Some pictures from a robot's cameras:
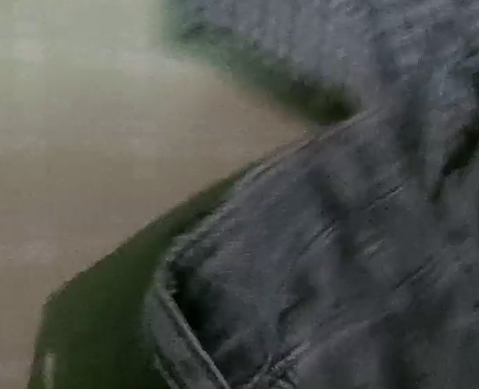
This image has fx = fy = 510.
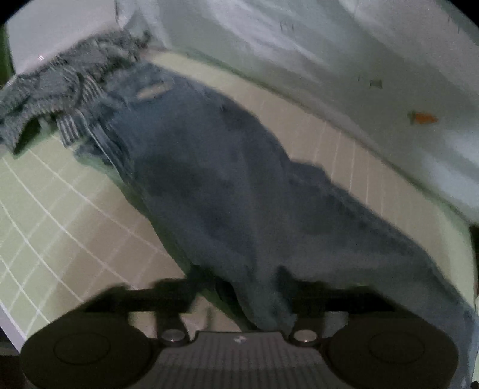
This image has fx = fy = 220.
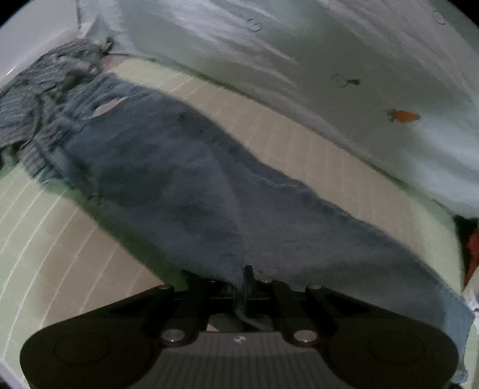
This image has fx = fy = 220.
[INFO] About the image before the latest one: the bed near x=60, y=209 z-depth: 7.9 inches
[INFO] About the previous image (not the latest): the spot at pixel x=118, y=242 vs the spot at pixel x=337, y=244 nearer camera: The spot at pixel x=118, y=242
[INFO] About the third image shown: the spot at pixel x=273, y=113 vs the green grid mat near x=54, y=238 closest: The green grid mat near x=54, y=238
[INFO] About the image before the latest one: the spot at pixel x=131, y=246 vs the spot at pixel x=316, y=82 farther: The spot at pixel x=316, y=82
